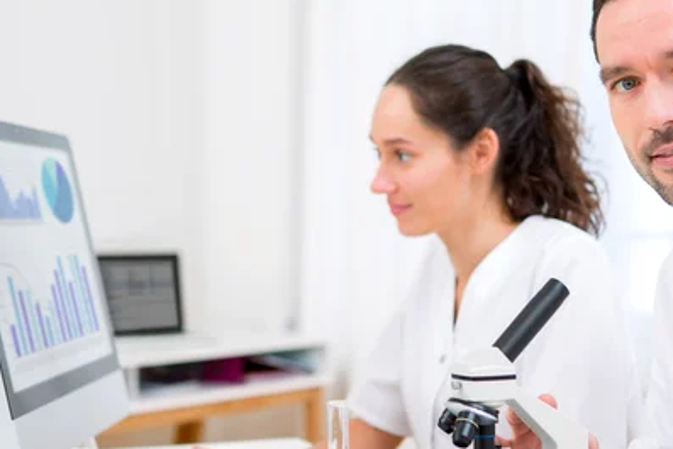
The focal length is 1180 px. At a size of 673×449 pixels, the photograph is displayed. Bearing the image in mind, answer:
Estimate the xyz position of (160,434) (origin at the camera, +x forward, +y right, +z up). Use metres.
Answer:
(3.52, -0.52, -0.63)

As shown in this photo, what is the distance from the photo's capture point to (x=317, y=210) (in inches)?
142

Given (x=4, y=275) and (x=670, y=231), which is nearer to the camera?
(x=4, y=275)

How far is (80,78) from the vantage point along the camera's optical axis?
3446 mm

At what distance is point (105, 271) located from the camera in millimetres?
3262

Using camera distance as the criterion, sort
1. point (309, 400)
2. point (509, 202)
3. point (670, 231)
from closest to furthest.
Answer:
point (509, 202) → point (670, 231) → point (309, 400)

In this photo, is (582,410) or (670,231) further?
(670,231)

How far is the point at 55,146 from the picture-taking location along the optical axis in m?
1.72

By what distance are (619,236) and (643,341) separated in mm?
255

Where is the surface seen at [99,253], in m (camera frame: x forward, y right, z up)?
(3.38, -0.67, -0.08)

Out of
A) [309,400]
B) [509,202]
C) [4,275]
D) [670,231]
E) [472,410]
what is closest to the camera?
[472,410]

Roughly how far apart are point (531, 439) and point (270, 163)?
99.0 inches

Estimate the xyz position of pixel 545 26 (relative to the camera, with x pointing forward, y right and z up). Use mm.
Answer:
(2935, 518, 493)

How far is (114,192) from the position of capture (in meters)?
3.52

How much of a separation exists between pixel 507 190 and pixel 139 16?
6.03 feet

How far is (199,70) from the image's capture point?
370cm

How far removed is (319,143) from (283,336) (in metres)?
0.61

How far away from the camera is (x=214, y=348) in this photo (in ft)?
10.1

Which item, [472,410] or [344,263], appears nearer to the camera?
[472,410]

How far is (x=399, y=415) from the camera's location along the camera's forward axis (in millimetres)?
2062

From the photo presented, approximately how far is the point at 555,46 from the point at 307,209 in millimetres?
1026

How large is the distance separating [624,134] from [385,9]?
2.09 meters

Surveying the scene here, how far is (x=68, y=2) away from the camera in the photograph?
343 cm
